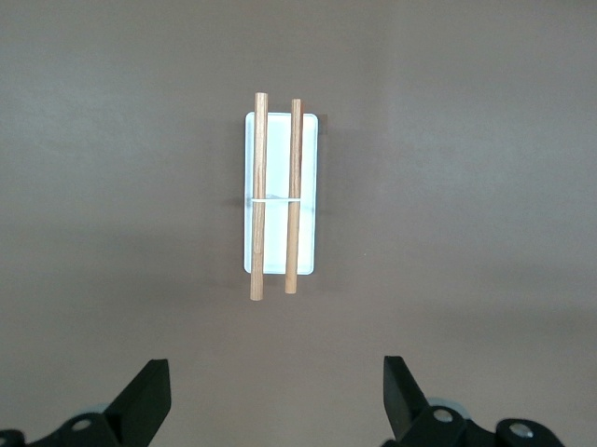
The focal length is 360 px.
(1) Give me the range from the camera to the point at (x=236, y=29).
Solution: 51.7 cm.
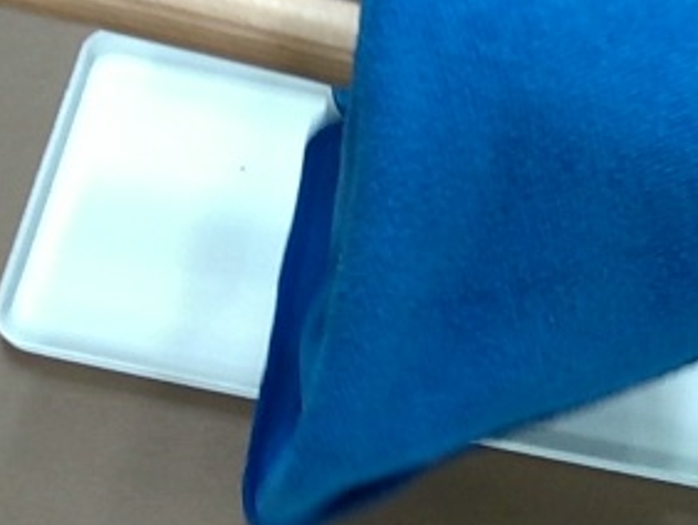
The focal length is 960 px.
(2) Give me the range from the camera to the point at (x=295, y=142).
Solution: 29.7 cm.
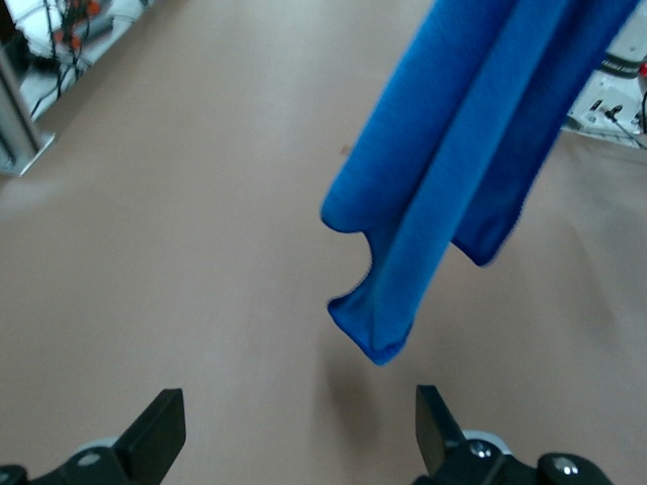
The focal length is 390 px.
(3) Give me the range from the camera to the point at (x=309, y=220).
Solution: 55.4 cm.
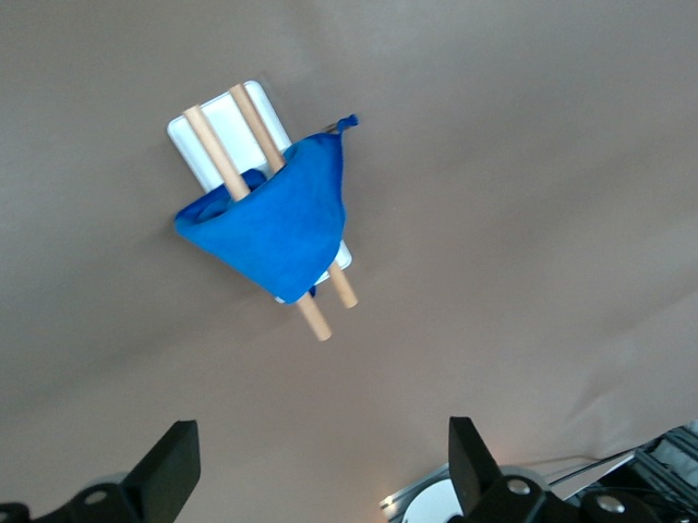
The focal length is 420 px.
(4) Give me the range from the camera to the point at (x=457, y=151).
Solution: 54.1 cm.
